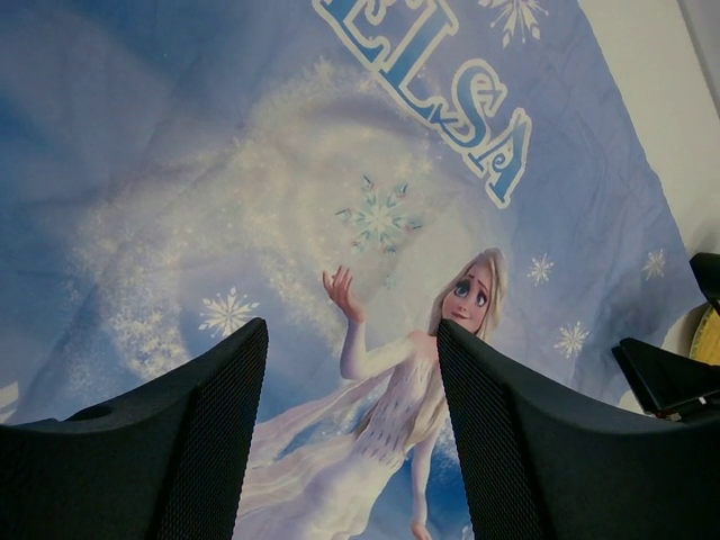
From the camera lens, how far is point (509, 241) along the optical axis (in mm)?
416

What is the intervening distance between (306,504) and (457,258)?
26.2cm

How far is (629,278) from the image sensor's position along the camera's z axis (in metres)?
0.522

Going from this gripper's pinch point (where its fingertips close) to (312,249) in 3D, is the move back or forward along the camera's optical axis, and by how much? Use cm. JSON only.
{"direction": "forward", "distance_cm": 18.0}

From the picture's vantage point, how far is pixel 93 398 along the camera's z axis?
0.286 m

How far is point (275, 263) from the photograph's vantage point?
31.9cm

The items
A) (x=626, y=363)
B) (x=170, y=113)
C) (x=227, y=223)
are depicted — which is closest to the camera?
(x=170, y=113)

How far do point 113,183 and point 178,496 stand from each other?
9.19 inches

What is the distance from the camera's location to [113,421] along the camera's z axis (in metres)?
0.064

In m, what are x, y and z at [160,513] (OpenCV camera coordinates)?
(-0.032, 0.039, 0.071)

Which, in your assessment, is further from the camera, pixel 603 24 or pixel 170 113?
pixel 603 24

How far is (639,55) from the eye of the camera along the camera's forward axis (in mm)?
429

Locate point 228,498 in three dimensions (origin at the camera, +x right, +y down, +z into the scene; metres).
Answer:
(-0.031, 0.054, 0.104)

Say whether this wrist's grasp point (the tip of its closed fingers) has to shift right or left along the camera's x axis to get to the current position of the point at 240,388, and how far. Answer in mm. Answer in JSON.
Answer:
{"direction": "left", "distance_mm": 28}

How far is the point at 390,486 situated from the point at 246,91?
0.380 metres

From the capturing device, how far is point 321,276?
339 mm

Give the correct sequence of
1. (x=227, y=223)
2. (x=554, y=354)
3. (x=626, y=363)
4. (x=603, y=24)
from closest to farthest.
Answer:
(x=227, y=223) → (x=603, y=24) → (x=554, y=354) → (x=626, y=363)

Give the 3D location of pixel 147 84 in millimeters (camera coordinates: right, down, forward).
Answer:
(-123, -108, 251)

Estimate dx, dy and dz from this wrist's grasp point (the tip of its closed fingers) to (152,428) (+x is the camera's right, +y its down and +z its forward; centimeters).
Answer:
(-2.8, 0.5, -8.4)

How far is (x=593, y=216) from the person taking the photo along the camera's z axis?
18.06 inches

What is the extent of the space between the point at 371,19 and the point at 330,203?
128 mm

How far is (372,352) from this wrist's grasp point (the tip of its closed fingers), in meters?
0.237

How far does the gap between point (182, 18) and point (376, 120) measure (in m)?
0.138

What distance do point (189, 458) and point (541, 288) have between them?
433mm

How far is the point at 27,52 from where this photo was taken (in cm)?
22.4

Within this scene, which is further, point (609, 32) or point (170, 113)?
point (609, 32)

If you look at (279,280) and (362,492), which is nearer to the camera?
(279,280)
